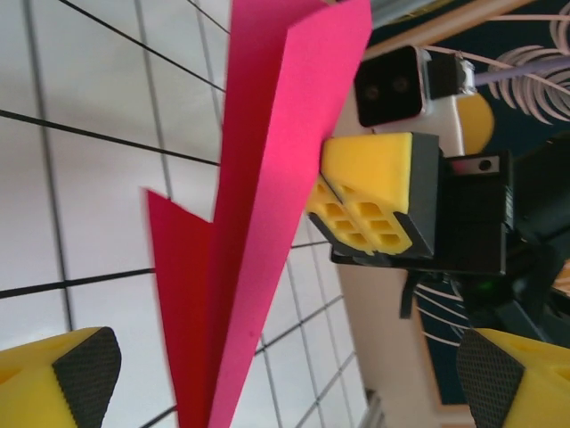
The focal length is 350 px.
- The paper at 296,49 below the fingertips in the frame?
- No.
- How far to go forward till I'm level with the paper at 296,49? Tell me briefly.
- The paper at 296,49 is 59 mm ahead.
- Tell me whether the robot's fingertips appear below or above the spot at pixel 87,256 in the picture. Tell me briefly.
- The robot's fingertips appear below the spot at pixel 87,256 in the picture.
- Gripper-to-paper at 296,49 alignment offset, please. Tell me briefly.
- Approximately 2 mm right and 70 mm up.
